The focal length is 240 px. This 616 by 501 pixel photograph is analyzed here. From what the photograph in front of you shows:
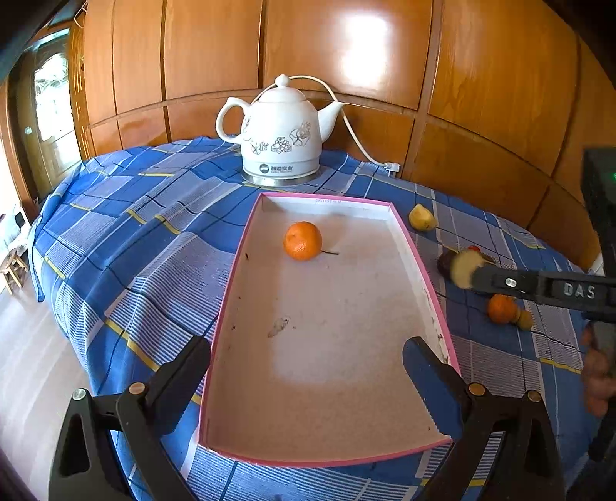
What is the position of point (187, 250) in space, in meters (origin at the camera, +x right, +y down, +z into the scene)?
(-0.139, -0.022, 0.252)

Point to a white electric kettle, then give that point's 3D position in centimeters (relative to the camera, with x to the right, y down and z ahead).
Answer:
(281,131), at (-3.9, -21.7, 32.9)

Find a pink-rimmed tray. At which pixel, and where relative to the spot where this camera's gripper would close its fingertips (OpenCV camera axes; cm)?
[420,266], offset (12.1, -3.7, 10.0)

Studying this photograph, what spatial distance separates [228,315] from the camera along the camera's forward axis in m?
0.190

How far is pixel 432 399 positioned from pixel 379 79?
545 mm

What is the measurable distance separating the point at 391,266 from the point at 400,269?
0.012 metres

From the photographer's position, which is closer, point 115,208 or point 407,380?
point 407,380

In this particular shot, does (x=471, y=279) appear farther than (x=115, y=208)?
No

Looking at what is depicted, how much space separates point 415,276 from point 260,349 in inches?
6.85

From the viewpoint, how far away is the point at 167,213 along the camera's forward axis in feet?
0.983

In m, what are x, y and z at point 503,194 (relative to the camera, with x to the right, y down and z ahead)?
(0.478, -0.180, 0.405)

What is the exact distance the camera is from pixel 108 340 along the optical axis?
169 mm

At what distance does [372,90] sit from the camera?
0.386 metres

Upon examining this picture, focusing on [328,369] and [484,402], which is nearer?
[484,402]

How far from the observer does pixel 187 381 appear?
77mm

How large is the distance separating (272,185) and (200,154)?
299 millimetres

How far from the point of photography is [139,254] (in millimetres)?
243

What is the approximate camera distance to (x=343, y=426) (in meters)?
0.144

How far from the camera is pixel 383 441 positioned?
0.134 metres
